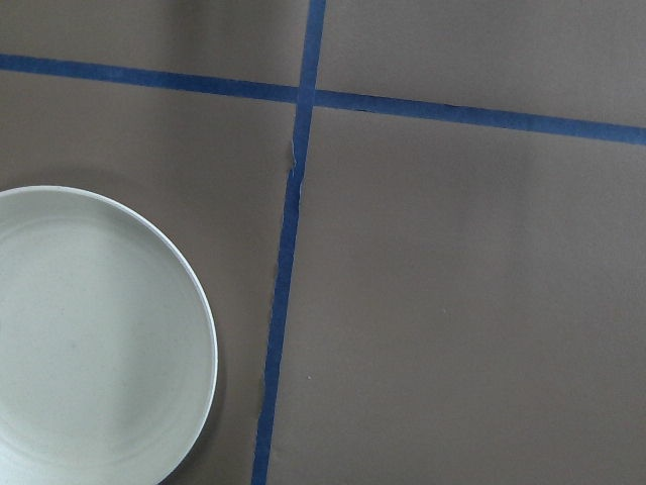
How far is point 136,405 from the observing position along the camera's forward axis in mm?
307

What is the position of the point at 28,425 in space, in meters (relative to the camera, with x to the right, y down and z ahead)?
(-0.198, 0.124, 0.311)

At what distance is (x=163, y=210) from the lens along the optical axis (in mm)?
301

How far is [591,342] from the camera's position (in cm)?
29.4

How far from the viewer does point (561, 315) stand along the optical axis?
29.3 centimetres

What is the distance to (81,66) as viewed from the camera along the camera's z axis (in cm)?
29.3

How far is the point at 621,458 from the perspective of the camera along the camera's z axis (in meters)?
0.299

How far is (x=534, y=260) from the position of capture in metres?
0.291

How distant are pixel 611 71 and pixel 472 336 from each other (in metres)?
0.181

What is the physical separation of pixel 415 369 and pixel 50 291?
0.242 meters

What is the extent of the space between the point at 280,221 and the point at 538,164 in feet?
0.535

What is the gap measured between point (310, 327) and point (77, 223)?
16.1 cm

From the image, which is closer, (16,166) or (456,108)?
(456,108)

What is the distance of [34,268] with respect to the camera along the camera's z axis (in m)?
0.301

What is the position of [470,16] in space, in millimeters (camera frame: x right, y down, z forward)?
(88, -134, 280)

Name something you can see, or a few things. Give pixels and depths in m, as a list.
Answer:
- plate [92, 333]: 0.306 m
